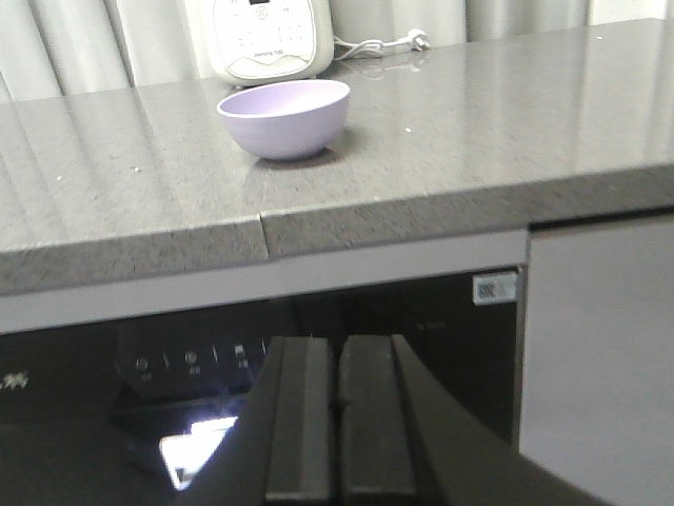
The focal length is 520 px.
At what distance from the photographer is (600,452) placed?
591 millimetres

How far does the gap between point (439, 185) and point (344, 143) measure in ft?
0.502

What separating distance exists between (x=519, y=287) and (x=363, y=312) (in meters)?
0.147

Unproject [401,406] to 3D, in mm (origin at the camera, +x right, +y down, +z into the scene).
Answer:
(12, 29, 90)

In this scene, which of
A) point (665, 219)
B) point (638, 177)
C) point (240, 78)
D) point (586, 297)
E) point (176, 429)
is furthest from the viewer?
point (240, 78)

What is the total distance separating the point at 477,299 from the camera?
49.0 cm

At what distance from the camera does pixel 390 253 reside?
45.8 centimetres

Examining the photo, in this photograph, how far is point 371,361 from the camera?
104mm

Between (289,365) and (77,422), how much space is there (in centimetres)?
53.6

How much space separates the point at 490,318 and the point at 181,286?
0.290m

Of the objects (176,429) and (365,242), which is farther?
(176,429)

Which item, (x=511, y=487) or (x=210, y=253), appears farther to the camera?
(x=210, y=253)

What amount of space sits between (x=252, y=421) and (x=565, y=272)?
0.449 meters

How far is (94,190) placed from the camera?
0.529 meters

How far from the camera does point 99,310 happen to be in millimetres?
474

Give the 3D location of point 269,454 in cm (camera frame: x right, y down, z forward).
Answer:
(-1.0, 3.2, 7.7)

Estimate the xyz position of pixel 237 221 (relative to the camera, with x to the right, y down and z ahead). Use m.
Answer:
(-0.080, -0.012, 0.426)

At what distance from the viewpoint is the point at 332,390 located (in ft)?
0.311

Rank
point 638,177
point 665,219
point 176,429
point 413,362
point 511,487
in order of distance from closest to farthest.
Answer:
point 511,487, point 413,362, point 638,177, point 665,219, point 176,429

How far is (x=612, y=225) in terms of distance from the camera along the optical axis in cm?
45.6

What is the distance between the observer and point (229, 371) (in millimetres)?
520

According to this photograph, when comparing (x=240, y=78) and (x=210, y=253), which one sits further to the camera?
(x=240, y=78)

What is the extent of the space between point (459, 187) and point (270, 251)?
167mm
